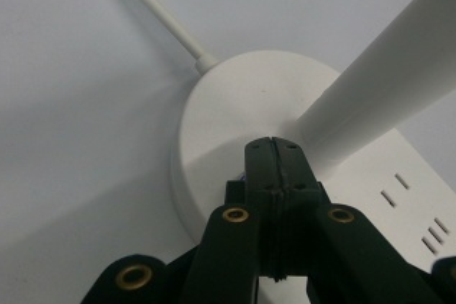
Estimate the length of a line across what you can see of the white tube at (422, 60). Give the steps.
True span ≈ 2.1 cm
Endpoints: (395, 18), (444, 93)
Apparent span = sqrt((444 - 395)^2 + (93 - 18)^2) = 90 px
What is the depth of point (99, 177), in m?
0.121
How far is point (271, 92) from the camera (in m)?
0.129
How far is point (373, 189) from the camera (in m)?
0.126
